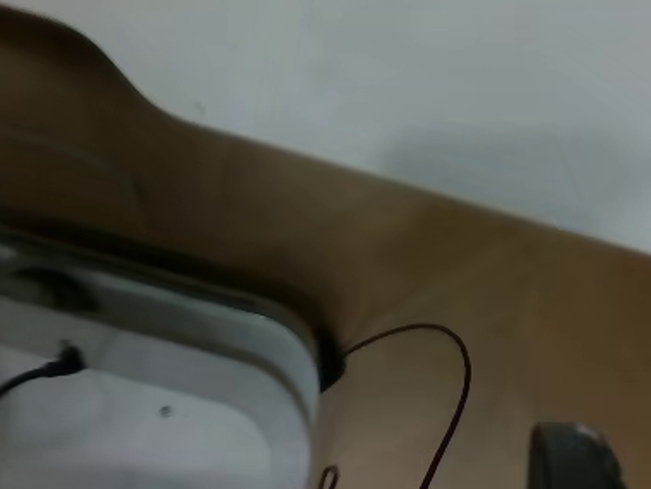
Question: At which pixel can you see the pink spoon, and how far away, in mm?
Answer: Not in view

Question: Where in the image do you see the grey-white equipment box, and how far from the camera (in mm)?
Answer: (48, 393), 759 millimetres

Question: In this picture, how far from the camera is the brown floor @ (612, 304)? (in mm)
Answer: Around 1309 millimetres

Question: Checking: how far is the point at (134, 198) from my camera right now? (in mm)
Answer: Around 1332 millimetres

